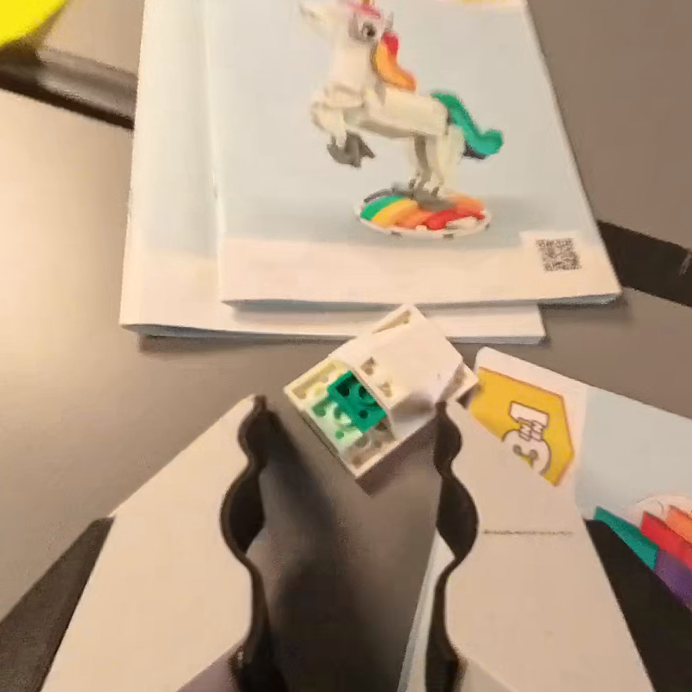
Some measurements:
1. Between point x=626, y=599 and point x=378, y=552, what's the distance? In meters, please. Answer in JSON.
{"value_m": 0.076}
2. From where this photo was taken, how far away is point x=273, y=646? In meters, please. Answer in JSON.
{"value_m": 0.123}
3. Q: distance between point x=273, y=646 and point x=152, y=205? In meters, please. Answer in JSON.
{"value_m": 0.133}
4. Between point x=439, y=662 and point x=374, y=684, how far is it? In meters, please. Answer in JSON.
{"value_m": 0.070}
5. What distance is point x=378, y=552 from the camera at? In meters, please. Answer in JSON.
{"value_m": 0.138}
6. Camera distance of point x=439, y=662? In meters, please. Answer in JSON.
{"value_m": 0.066}
